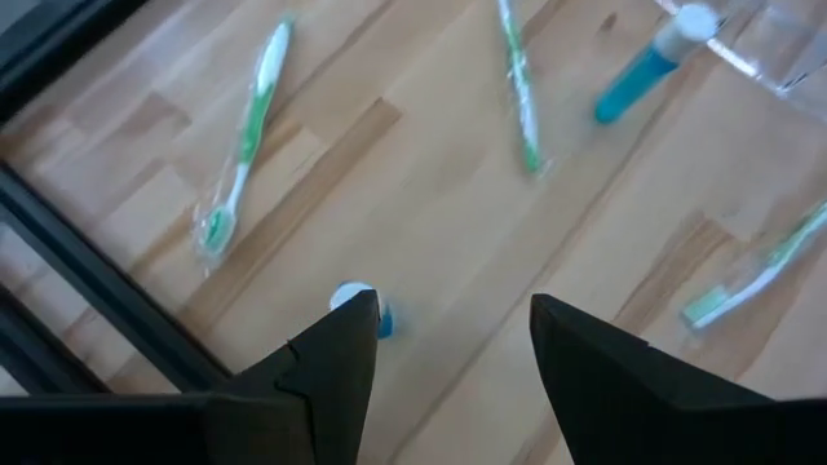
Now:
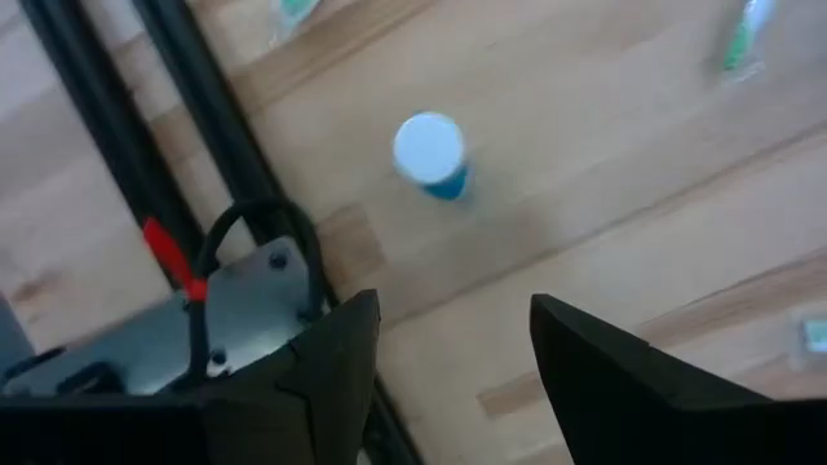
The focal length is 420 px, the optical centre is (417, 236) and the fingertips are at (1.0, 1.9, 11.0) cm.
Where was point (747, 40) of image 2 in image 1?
[534, 150]
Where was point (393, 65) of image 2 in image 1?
[307, 253]
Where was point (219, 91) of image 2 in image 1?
[170, 329]
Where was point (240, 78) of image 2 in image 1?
[185, 311]
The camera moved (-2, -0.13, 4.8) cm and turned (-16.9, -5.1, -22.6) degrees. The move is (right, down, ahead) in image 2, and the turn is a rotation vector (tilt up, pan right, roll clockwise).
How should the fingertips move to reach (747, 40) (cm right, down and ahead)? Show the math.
In image 1: (534, 150)
Lens distortion: small
With the camera's turn undone = (534, 150) rotated by (16.9, 5.1, 22.6) degrees = (642, 76)
Shift in x = 642 - 747 = -105 px
Pixels from centre = 642 - 417 = 225 px
Depth = (focal length * move right - pixels from centre * move ahead) / shift = (420 * (-2) - 225 * 4.8) / (-105) = (-840 - 1080) / (-105) = -1920 / (-105) = 18.3 cm
Right of the camera: about 14.6 cm
Down from the camera: about -8.7 cm
Offset = (right, down, depth) - fingertips = (14.6, -8.7, 18.3) - (1.0, 1.9, 11.0) = (13.6, -10.6, 7.3) cm
Between the fingers? no
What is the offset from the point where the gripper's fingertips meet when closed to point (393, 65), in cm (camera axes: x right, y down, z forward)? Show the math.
In image 1: (307, 253)
Lens distortion: small
With the camera's turn undone = (307, 253) rotated by (16.9, 5.1, 22.6) degrees = (368, 93)
Shift in y = 93 - 65 = 28 px
Pixels from centre = 93 - 236 = -143 px
Depth = (focal length * move down - pixels from centre * move ahead) / shift = (420 * (-0.13) - (-143) * 4.8) / 28 = (-54.6 - (-686.4)) / 28 = 631.8 / 28 = 22.6 cm
Right of the camera = (x - centre x) * depth / focal length = (393 - 417) * 22.6 / 420 = -1.3 cm
Down from the camera = (y - centre y) * depth / focal length = (65 - 236) * 22.6 / 420 = -9.2 cm
Offset = (right, down, depth) - fingertips = (-1.3, -9.2, 22.6) - (1.0, 1.9, 11.0) = (-2.3, -11.1, 11.6) cm
Between the fingers? no
